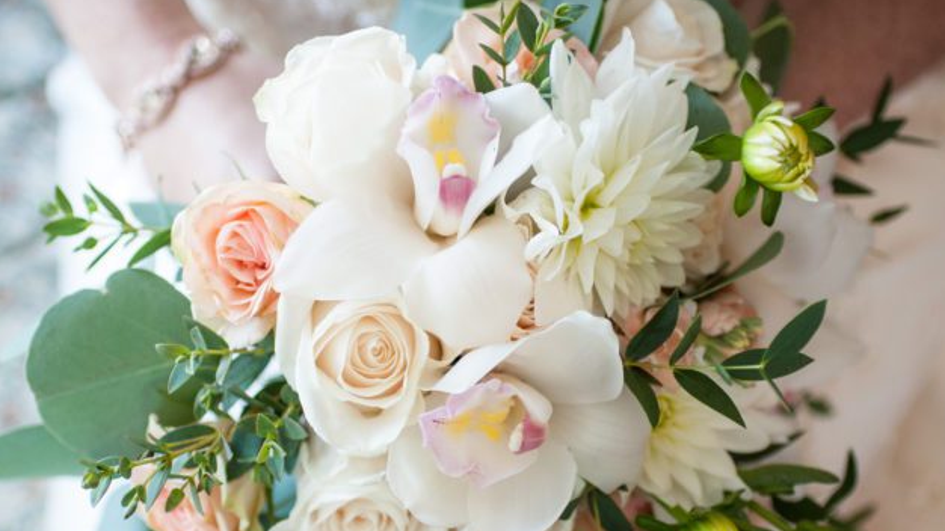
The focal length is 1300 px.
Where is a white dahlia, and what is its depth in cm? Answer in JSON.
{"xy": [616, 183], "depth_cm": 39.2}
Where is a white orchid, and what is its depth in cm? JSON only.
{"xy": [441, 202], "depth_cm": 39.5}
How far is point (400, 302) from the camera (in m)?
0.401
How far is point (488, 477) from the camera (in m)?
0.395
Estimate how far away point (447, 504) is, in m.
0.407
